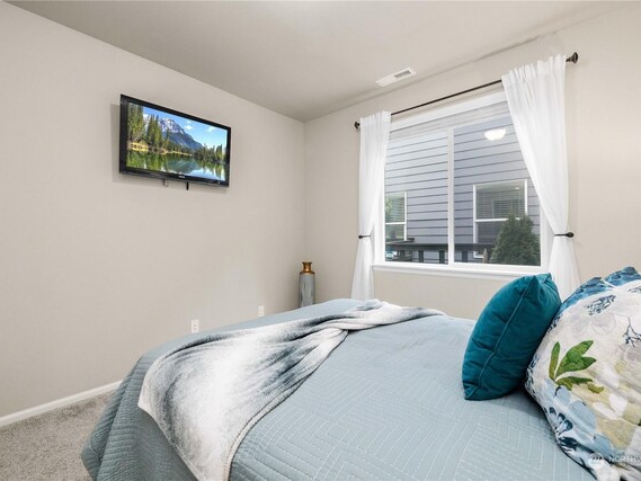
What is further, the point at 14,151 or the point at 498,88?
the point at 498,88

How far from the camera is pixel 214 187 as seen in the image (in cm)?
315

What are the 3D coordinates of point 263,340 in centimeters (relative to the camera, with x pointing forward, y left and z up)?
(134, 24, -42)

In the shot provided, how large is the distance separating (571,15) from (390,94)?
149 cm

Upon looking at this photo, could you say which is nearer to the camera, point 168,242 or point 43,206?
point 43,206

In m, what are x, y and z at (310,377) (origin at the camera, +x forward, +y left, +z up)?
(1.14, 0.04, -0.49)

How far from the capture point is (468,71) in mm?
2870

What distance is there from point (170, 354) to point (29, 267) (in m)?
1.62

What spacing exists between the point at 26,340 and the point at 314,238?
111 inches

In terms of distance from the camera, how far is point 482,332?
40.8 inches

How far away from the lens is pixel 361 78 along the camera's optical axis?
3.05 metres

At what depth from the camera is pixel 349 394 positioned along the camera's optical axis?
1.01 m

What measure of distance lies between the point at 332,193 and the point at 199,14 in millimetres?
2189

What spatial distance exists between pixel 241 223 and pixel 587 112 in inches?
120

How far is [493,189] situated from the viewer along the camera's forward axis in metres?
2.90

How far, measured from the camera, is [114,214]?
247 cm

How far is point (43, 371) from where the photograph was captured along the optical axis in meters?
2.12

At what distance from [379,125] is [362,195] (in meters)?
0.74

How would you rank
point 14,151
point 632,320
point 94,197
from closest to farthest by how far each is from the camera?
point 632,320
point 14,151
point 94,197

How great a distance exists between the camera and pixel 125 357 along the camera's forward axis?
2.52 meters

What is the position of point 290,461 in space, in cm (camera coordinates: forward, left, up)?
(76, 7, -52)

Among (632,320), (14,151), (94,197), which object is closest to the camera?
(632,320)

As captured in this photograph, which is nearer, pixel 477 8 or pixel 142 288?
pixel 477 8
